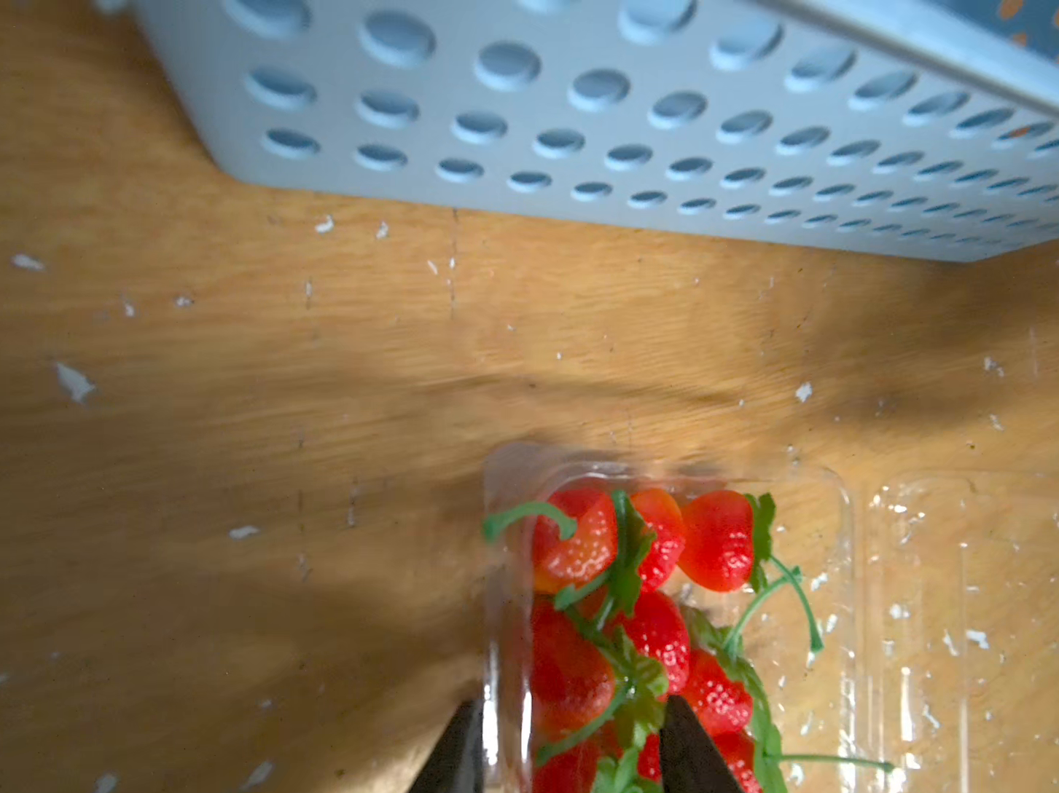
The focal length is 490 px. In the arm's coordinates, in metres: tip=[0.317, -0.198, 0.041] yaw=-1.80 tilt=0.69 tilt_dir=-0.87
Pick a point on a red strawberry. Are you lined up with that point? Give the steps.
Red strawberry: at (718, 556)
Where the gripper would land if lowered straight down: (506, 667)
Gap right in the picture ≈ 0.052 m
Gap up in the picture ≈ 0.023 m
Picture right, in the arm's axes = (cos(yaw), sin(yaw)) = (cos(-1.80), sin(-1.80)) = (-0.227, -0.974)
Picture up, in the arm's axes = (-sin(yaw), cos(yaw)) = (0.974, -0.227)
Move = gap right × picture right + gap up × picture up = 0.052 × (-0.227, -0.974) + 0.023 × (0.974, -0.227) = (0.011, -0.056) m
Goal = tip + move = (0.317, -0.198) + (0.011, -0.056) = (0.328, -0.254) m
Length of the move = √(0.011² + (-0.056)²) = 0.057 m
Lined up (within 0.02 m)? 0.057 ≥ 0.02, so no
